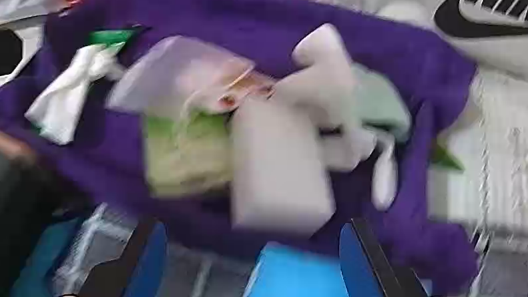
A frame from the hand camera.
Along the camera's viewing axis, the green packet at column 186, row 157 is 0.261 m out.
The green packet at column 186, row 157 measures 0.059 m across.
